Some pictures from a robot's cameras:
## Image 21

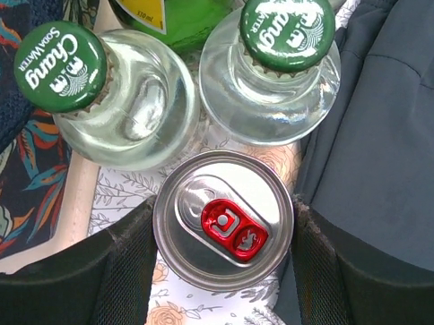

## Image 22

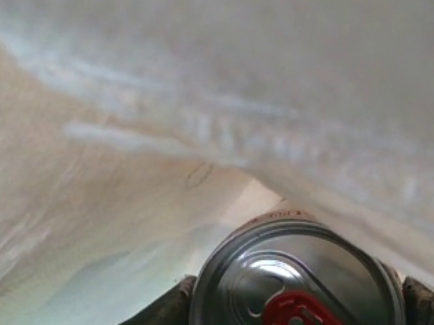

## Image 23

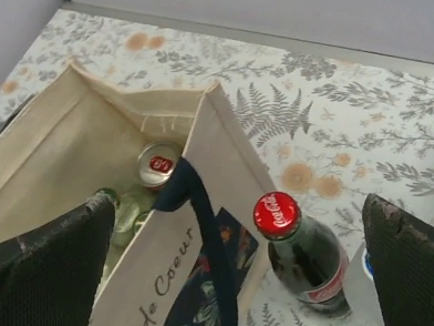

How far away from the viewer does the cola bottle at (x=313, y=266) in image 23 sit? Looking through the camera, the cola bottle at (x=313, y=266) in image 23 is about 0.300 meters away.
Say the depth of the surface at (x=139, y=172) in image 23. The z-distance from the camera to the surface at (x=139, y=172) in image 23 is 0.443 meters.
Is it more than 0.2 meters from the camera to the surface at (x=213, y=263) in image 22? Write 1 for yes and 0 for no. 0
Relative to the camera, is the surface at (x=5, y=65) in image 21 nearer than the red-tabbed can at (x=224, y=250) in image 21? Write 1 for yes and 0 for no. 0
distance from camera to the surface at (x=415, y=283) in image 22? The surface at (x=415, y=283) in image 22 is at a depth of 0.126 meters.
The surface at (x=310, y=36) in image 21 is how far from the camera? The surface at (x=310, y=36) in image 21 appears at a camera distance of 0.096 meters.
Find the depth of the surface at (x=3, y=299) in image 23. The distance from the camera to the surface at (x=3, y=299) in image 23 is 0.085 meters.
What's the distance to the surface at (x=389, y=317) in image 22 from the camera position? Seen from the camera, the surface at (x=389, y=317) in image 22 lies at a depth of 0.112 meters.
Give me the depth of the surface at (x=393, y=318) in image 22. The photo places the surface at (x=393, y=318) in image 22 at a depth of 0.112 meters.
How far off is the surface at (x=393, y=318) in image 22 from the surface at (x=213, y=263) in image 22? Straight-line distance, the surface at (x=213, y=263) in image 22 to the surface at (x=393, y=318) in image 22: 0.042 meters.
